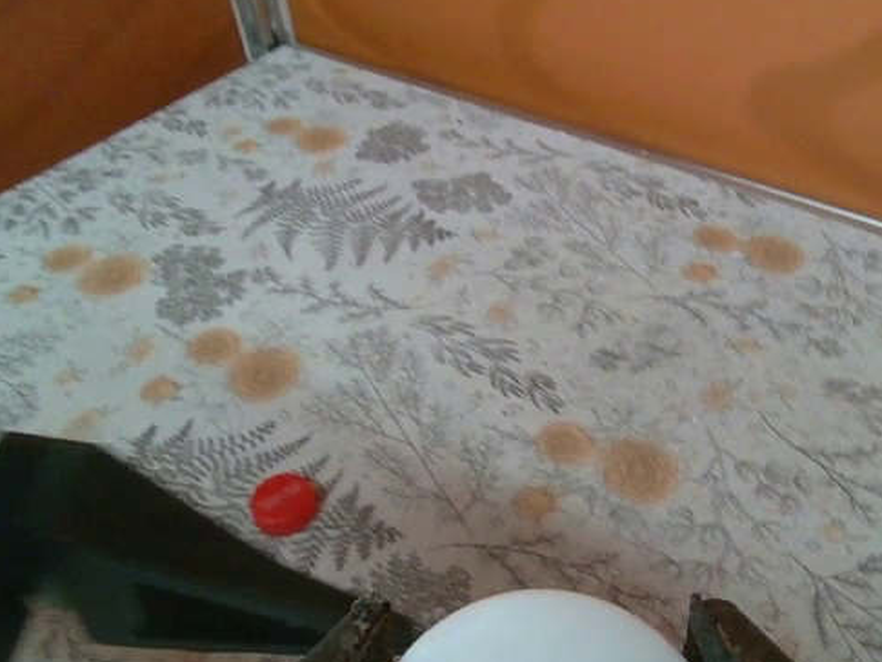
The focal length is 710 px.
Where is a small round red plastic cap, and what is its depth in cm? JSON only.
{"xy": [286, 504], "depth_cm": 33.0}
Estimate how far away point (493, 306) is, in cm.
43.6
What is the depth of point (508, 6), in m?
0.577
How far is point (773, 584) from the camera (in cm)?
31.6
